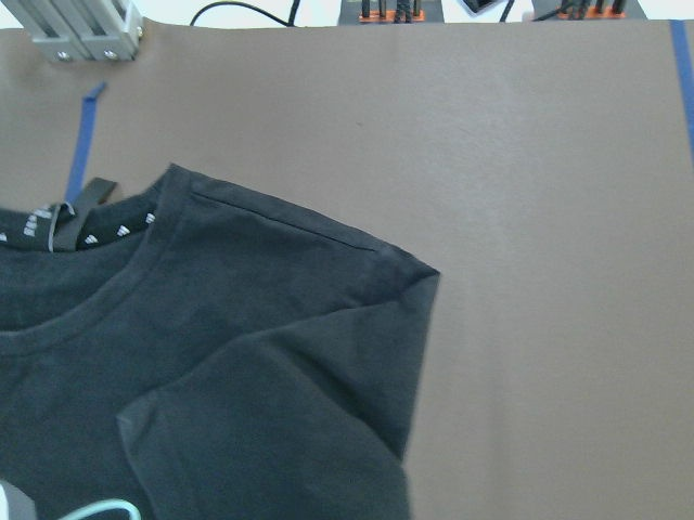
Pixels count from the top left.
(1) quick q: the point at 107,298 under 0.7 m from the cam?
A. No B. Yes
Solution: B
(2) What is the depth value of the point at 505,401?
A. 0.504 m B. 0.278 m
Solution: B
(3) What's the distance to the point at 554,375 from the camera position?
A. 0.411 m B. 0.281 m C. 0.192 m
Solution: B
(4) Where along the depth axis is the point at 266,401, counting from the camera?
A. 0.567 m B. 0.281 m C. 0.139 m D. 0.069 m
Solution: B
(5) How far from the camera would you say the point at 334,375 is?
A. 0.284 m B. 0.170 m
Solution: A
